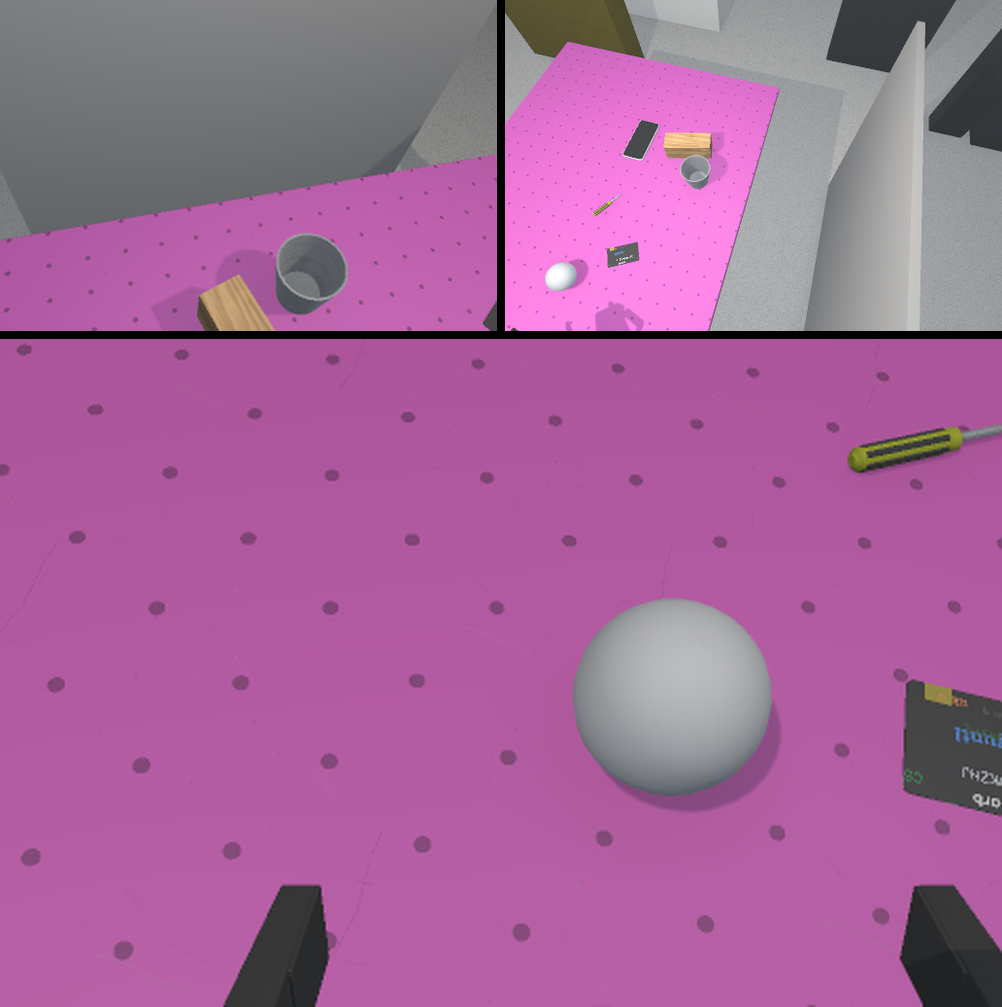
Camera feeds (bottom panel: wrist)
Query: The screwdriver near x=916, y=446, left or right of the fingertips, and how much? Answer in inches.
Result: 6.7 in to the right.
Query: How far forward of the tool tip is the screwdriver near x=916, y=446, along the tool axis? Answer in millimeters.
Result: 373 mm.
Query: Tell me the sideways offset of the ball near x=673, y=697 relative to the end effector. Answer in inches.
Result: 1.4 in to the right.
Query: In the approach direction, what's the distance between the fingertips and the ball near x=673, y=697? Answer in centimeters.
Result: 18.9 cm.
